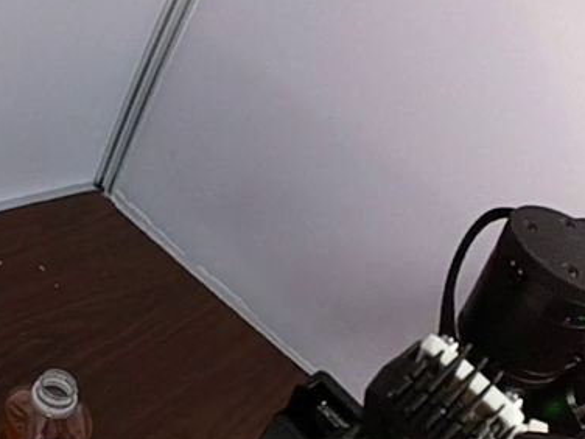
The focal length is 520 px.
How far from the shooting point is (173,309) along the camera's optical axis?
715 mm

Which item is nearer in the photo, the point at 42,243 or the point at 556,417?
the point at 556,417

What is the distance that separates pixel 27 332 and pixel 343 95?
0.515 meters

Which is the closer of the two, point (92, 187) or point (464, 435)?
point (464, 435)

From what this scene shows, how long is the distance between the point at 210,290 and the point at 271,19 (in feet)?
1.381

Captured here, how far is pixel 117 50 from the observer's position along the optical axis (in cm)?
75.5

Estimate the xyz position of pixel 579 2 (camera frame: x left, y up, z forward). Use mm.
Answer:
(-364, 272, 558)

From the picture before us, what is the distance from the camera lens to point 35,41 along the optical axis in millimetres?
607

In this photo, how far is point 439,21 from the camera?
644mm

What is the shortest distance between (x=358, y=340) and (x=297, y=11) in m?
0.492

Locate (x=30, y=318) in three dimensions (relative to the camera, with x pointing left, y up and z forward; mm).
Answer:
(310, -116, 560)

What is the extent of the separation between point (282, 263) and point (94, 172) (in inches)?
14.94

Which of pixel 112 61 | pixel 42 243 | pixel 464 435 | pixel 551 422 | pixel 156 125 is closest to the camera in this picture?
pixel 464 435

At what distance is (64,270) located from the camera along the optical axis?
659 millimetres

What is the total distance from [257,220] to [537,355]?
0.644 metres

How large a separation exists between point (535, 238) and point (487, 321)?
39 millimetres

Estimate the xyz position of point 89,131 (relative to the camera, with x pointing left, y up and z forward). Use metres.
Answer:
(0.331, 0.148, 0.810)

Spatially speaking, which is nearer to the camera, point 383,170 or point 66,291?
point 66,291

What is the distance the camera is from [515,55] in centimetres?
60.9

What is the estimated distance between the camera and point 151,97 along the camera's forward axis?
86.6 cm

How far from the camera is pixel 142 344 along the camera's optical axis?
0.624 metres

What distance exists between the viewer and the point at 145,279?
73.5 centimetres

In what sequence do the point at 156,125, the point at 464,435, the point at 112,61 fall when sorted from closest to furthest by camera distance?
the point at 464,435 → the point at 112,61 → the point at 156,125
